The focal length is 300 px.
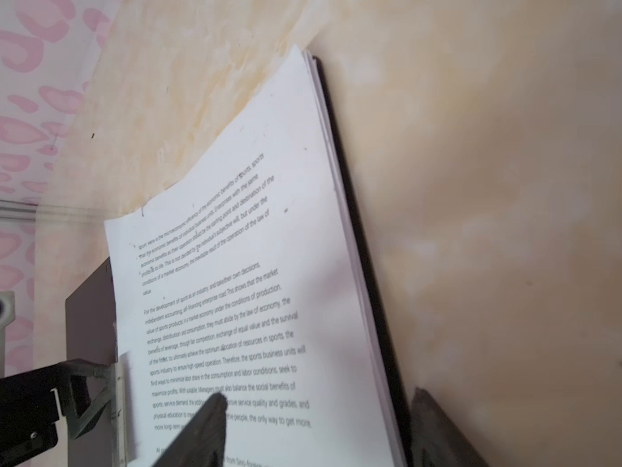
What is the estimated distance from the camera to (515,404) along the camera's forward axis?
0.077m

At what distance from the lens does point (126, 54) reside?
31.8 centimetres

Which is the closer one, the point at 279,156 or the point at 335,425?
the point at 335,425

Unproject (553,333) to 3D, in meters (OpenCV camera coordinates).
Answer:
(0.060, 0.023, 0.073)

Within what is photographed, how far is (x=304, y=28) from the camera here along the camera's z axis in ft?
0.459

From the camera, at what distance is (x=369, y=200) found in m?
0.110

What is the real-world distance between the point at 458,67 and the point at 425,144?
23mm

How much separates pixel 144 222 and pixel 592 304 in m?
0.268

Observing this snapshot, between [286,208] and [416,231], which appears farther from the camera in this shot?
[286,208]

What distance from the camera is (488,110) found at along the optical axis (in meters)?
0.086

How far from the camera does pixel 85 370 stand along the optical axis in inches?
10.80

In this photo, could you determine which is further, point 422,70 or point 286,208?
point 286,208

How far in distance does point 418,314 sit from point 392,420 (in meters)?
0.033

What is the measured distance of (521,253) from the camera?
0.079 meters

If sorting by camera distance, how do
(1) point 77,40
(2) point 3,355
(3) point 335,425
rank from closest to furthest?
(3) point 335,425
(2) point 3,355
(1) point 77,40

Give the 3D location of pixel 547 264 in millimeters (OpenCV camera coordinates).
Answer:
(60, 7, 75)

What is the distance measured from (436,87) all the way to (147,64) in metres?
0.276

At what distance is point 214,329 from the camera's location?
166 mm

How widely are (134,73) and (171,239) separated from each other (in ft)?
0.632

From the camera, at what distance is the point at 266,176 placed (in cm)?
14.5

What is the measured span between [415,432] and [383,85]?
0.107 metres

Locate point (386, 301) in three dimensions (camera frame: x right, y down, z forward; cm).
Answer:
(2.6, 2.2, 10.4)

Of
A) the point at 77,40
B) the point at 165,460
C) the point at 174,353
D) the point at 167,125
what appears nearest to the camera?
the point at 165,460
